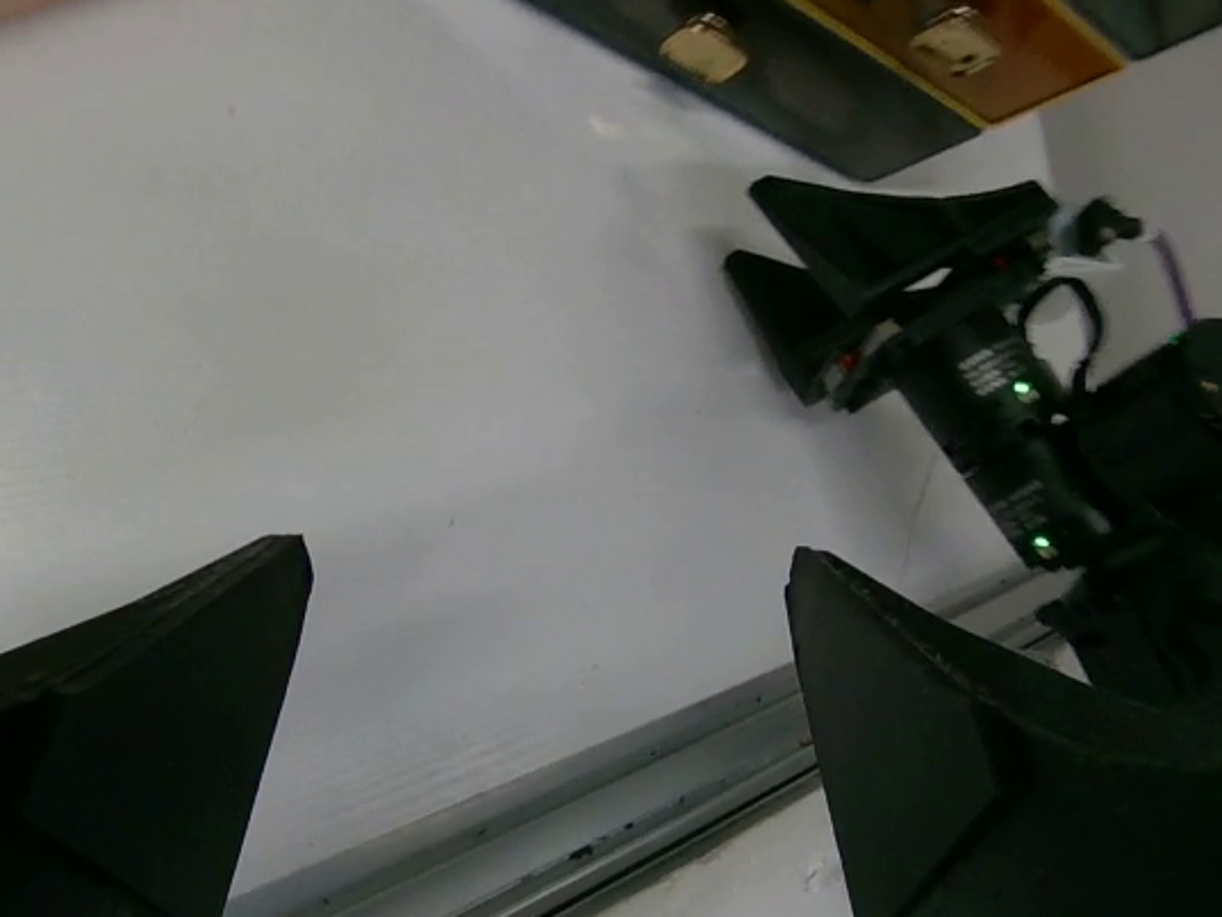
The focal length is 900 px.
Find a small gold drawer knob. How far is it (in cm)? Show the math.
Position in the image: (706, 46)
Edges: (686, 72), (731, 27)
Apparent size = √((731 - 686)² + (72 - 27)²) = 64 px
Actual size ≈ 2.8 cm
Depth = focal length × actual size / apparent size = 900 × 2.8 / 64 = 39.4 cm
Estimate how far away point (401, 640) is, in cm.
34.9
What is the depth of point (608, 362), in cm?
42.1
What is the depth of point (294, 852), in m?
0.318
